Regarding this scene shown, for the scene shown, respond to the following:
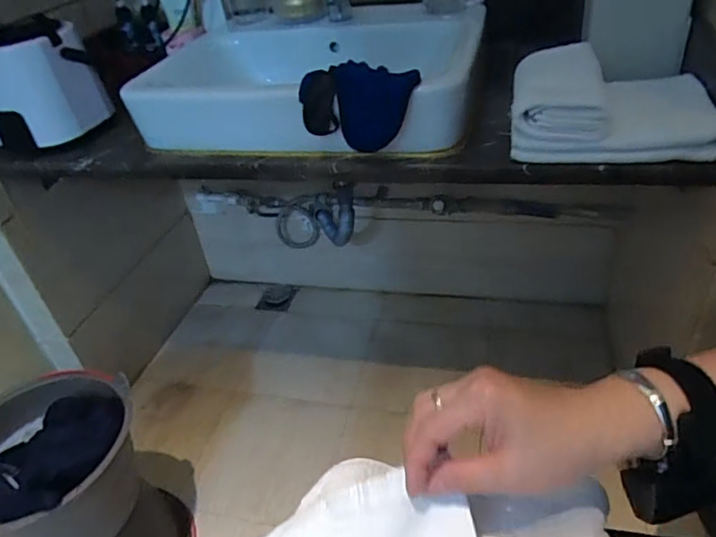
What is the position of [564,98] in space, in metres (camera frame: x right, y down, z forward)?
(0.257, -0.212, 0.663)

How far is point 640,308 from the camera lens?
54.61 inches

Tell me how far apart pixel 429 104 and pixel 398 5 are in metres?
0.43

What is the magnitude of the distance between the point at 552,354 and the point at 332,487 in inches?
43.68

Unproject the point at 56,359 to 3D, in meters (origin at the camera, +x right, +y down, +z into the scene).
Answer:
(-0.674, 0.203, 1.226)

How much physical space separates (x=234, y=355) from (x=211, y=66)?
0.74 meters

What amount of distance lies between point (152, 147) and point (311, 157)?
273mm

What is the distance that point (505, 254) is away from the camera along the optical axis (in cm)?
137.1

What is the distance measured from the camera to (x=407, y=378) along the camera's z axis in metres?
1.30

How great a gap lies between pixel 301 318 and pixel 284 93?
835 millimetres

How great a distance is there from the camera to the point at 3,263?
1.07 m

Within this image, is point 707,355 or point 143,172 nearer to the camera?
point 707,355

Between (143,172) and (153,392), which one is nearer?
(143,172)

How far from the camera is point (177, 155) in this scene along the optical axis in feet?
2.75

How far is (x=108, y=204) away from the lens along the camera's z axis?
140.1cm

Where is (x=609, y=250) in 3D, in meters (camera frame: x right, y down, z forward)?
(0.615, -0.046, 1.310)

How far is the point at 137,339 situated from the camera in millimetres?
1458

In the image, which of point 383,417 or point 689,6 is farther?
point 383,417

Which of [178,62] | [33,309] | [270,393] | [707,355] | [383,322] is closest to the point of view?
[707,355]

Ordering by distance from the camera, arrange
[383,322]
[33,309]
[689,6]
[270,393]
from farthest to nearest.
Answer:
[383,322] → [270,393] → [33,309] → [689,6]

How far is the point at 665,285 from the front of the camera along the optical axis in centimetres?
133.8

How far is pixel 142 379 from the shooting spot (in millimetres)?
1388

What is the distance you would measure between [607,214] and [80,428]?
1.12 meters
